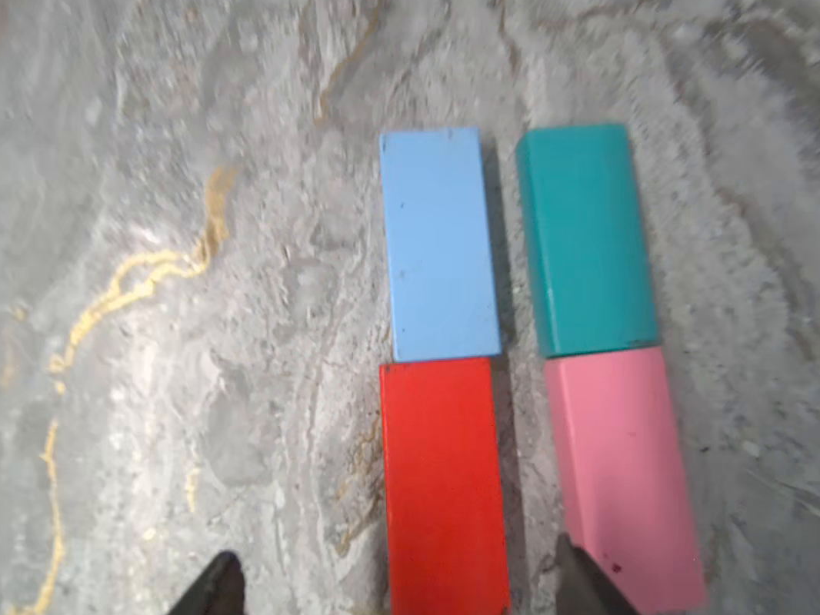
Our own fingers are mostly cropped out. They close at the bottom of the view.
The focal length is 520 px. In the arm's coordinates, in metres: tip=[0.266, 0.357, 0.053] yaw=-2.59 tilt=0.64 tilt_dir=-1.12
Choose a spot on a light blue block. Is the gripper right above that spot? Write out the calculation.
Light blue block: pixel (439, 260)
Spot straight below the gripper: (397, 530)
Gap right in the image: about 0.011 m
Gap up in the image: about 0.064 m
Image right, in the arm's axes = (cos(yaw), sin(yaw)) = (cos(-2.59), sin(-2.59)) = (-0.852, -0.524)
Image up, in the arm's axes = (-sin(yaw), cos(yaw)) = (0.524, -0.852)
Move = gap right * image right + gap up * image up = 0.011 * (-0.852, -0.524) + 0.064 * (0.524, -0.852) = (0.024, -0.060) m
Goal = tip + move = (0.266, 0.357) + (0.024, -0.060) = (0.290, 0.297) m
Distance to move = sqrt(0.024^2 + (-0.060)^2) = 0.065 m
Lined up (within 0.02 m)? 0.065 >= 0.02, so no
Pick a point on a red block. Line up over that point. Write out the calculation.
Red block: pixel (445, 500)
Spot straight below the gripper: (397, 530)
Gap right in the image: about 0.012 m
Gap up in the image: about 0.007 m
Image right, in the arm's axes = (cos(yaw), sin(yaw)) = (cos(-2.59), sin(-2.59)) = (-0.852, -0.524)
Image up, in the arm's axes = (-sin(yaw), cos(yaw)) = (0.524, -0.852)
Move = gap right * image right + gap up * image up = 0.012 * (-0.852, -0.524) + 0.007 * (0.524, -0.852) = (-0.007, -0.012) m
Goal = tip + move = (0.266, 0.357) + (-0.007, -0.012) = (0.259, 0.345) m
Distance to move = sqrt((-0.007)^2 + (-0.012)^2) = 0.014 m
Already lined up (within 0.02 m)? 0.014 < 0.02, so yes
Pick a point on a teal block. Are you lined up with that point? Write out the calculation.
Teal block: pixel (578, 183)
Spot straight below the gripper: (397, 530)
Gap right in the image: about 0.050 m
Gap up in the image: about 0.085 m
Image right, in the arm's axes = (cos(yaw), sin(yaw)) = (cos(-2.59), sin(-2.59)) = (-0.852, -0.524)
Image up, in the arm's axes = (-sin(yaw), cos(yaw)) = (0.524, -0.852)
Move = gap right * image right + gap up * image up = 0.050 * (-0.852, -0.524) + 0.085 * (0.524, -0.852) = (0.002, -0.099) m
Goal = tip + move = (0.266, 0.357) + (0.002, -0.099) = (0.268, 0.258) m
Distance to move = sqrt(0.002^2 + (-0.099)^2) = 0.099 m
Lined up (within 0.02 m)? 0.099 >= 0.02, so no
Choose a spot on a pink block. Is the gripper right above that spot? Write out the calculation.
Pink block: pixel (624, 487)
Spot straight below the gripper: (397, 530)
Gap right in the image: about 0.058 m
Gap up in the image: about 0.009 m
Image right, in the arm's axes = (cos(yaw), sin(yaw)) = (cos(-2.59), sin(-2.59)) = (-0.852, -0.524)
Image up, in the arm's axes = (-sin(yaw), cos(yaw)) = (0.524, -0.852)
Move = gap right * image right + gap up * image up = 0.058 * (-0.852, -0.524) + 0.009 * (0.524, -0.852) = (-0.045, -0.038) m
Goal = tip + move = (0.266, 0.357) + (-0.045, -0.038) = (0.221, 0.319) m
Distance to move = sqrt((-0.045)^2 + (-0.038)^2) = 0.059 m
Lined up (within 0.02 m)? 0.059 >= 0.02, so no
